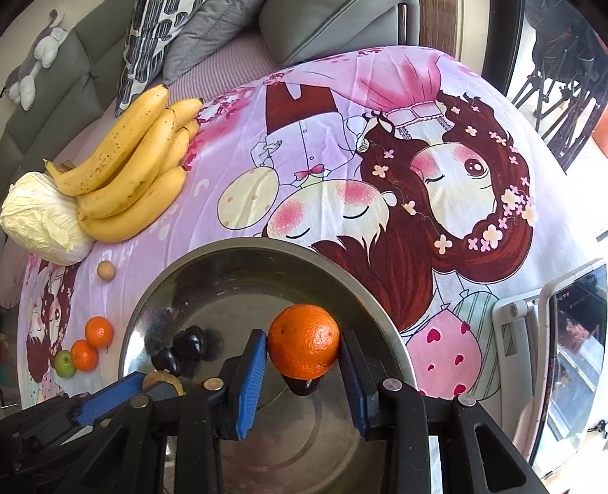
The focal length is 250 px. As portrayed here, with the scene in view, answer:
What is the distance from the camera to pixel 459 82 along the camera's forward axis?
0.214m

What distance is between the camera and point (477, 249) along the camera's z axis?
150 millimetres

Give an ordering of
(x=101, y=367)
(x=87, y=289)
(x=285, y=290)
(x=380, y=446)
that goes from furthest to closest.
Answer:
(x=87, y=289) > (x=101, y=367) > (x=285, y=290) > (x=380, y=446)

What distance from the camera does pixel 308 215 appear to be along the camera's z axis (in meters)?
0.193

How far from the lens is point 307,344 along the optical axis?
10.3 cm

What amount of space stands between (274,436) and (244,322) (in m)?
0.090

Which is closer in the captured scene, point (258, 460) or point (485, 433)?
point (485, 433)

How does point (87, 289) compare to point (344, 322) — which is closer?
point (344, 322)

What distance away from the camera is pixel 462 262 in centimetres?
15.0

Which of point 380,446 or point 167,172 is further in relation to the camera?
point 167,172

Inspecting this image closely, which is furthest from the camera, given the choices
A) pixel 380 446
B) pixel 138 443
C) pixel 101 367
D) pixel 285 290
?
pixel 101 367

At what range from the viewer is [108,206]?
21.6 centimetres

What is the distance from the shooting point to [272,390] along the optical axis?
0.155m

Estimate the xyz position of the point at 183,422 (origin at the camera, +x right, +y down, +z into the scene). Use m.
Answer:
(-0.035, 0.050, 0.054)

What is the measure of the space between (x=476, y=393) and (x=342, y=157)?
0.693 ft

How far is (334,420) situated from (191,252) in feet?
0.522

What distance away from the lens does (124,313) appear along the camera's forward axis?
0.706 feet

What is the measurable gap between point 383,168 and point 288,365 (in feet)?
0.536

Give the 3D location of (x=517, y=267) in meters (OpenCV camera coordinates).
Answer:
(0.158, 0.010, 0.138)

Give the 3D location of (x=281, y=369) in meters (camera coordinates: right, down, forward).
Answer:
(-0.010, 0.057, 0.108)

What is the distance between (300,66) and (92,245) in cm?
40.4

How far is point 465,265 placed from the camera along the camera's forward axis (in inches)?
5.85

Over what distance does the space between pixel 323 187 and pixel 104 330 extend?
268mm
